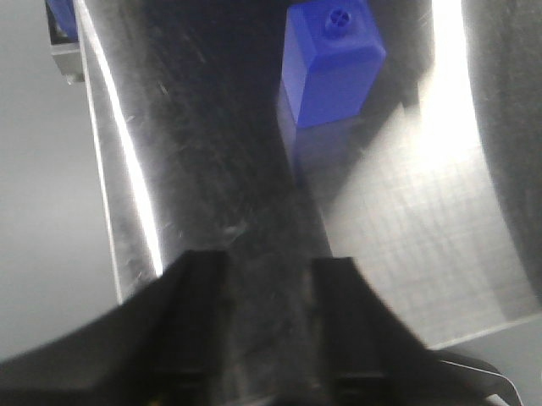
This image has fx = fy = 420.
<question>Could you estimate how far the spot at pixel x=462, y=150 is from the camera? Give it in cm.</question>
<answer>approx. 27.5 centimeters</answer>
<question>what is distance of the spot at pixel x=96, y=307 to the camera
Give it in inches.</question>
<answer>approx. 39.2 inches</answer>
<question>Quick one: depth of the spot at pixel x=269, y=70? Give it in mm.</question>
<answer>approx. 295 millimeters</answer>
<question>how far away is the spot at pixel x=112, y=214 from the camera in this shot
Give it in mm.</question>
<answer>approx. 260 millimeters</answer>
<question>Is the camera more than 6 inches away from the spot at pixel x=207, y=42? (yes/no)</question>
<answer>yes</answer>
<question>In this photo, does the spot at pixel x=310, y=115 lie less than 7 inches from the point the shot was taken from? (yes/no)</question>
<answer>no</answer>
